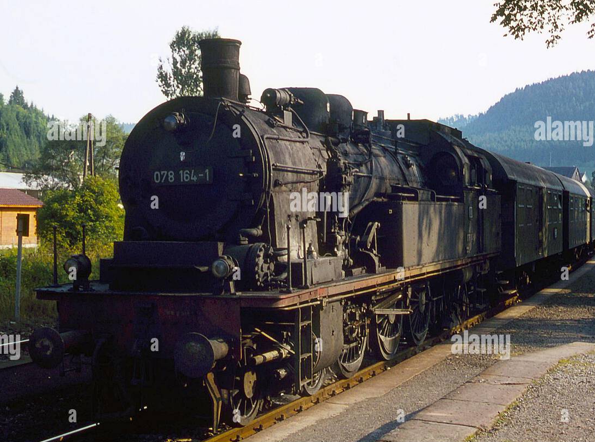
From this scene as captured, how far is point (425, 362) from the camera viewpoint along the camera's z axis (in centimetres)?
1011

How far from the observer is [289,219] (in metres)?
7.66

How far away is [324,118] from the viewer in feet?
29.4

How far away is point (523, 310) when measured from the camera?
15523mm

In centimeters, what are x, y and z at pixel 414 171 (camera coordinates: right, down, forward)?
(204, -87, 1158)

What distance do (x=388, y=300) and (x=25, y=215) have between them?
6568 mm

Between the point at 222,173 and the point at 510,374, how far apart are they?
479cm

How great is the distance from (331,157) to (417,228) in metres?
1.94

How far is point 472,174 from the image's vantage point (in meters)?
12.9

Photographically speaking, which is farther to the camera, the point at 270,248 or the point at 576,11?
the point at 576,11

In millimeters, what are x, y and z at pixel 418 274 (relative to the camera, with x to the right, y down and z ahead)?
(1779, 782, 9798)

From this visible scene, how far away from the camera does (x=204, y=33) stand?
122 feet

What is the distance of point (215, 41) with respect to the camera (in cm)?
761

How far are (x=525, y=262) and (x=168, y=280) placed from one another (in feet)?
38.1

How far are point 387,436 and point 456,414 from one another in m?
1.20

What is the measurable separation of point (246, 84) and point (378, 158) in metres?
2.68

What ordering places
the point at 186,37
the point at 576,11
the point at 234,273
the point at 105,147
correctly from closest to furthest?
the point at 234,273
the point at 576,11
the point at 186,37
the point at 105,147

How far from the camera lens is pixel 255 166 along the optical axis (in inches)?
281

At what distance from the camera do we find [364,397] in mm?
8118

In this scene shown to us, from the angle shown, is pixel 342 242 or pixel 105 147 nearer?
pixel 342 242

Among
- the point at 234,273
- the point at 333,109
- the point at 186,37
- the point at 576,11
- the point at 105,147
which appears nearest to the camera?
the point at 234,273

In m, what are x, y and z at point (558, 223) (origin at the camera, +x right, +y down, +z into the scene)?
(8.55, 0.09, 21.61)

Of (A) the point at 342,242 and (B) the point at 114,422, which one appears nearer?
(B) the point at 114,422
